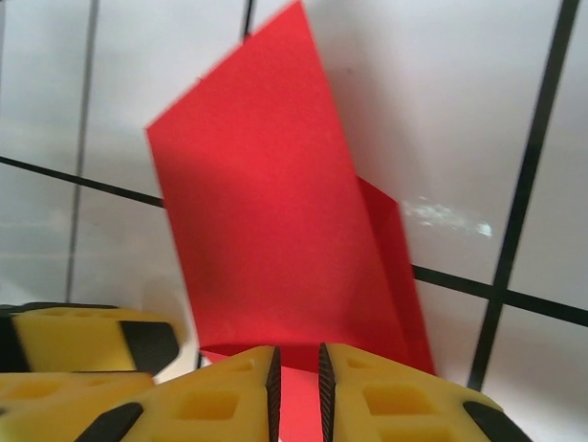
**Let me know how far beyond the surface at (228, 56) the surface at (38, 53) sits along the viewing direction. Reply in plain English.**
Measured from the camera, the surface at (38, 53) sits behind the surface at (228, 56) by 8.7cm.

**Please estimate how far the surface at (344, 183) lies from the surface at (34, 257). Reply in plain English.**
Going straight from the surface at (344, 183) to the surface at (34, 257) covers 20.8cm.

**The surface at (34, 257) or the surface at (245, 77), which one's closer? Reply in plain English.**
Of the surface at (245, 77) and the surface at (34, 257), nearest the camera position is the surface at (245, 77).

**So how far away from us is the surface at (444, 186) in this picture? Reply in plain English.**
Along the camera's viewing axis, the surface at (444, 186) is 10.7cm out.

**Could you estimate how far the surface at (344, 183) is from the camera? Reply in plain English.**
The photo places the surface at (344, 183) at a depth of 10.8cm.

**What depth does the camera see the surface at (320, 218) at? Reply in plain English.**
In this image, the depth of the surface at (320, 218) is roughly 11.4cm.

